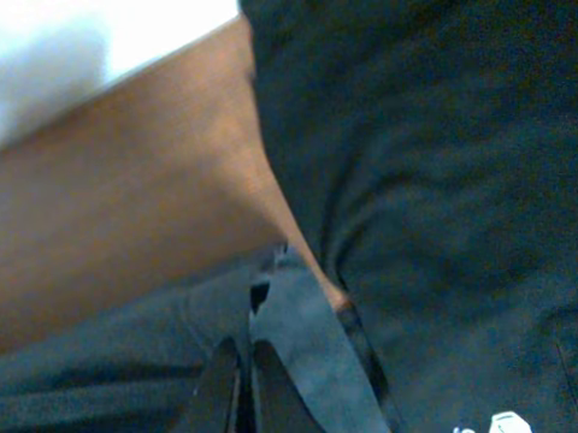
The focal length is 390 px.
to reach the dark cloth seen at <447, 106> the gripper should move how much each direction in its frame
Right: 14.0 cm, up: 2.8 cm, forward: 20.7 cm
